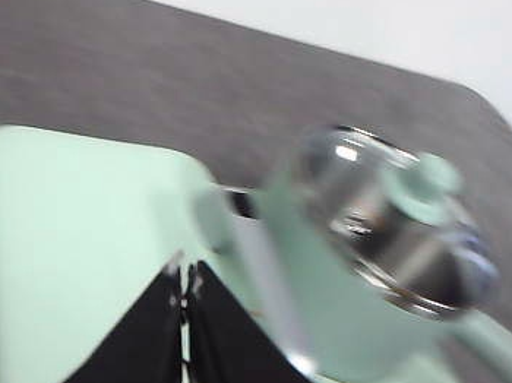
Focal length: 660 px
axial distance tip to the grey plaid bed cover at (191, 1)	not in frame
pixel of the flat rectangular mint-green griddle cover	(72, 256)
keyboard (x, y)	not in view
